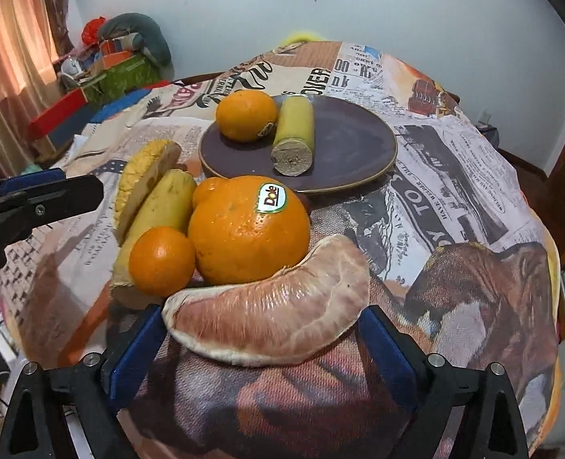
closer to camera: the surface at (185, 82) or the surface at (333, 96)?
The surface at (333, 96).
closer to camera: the surface at (280, 149) or the surface at (224, 300)?
The surface at (224, 300).
closer to camera: the surface at (223, 172) or the surface at (231, 416)?
The surface at (231, 416).
distance camera the surface at (86, 189)
3.6 inches.
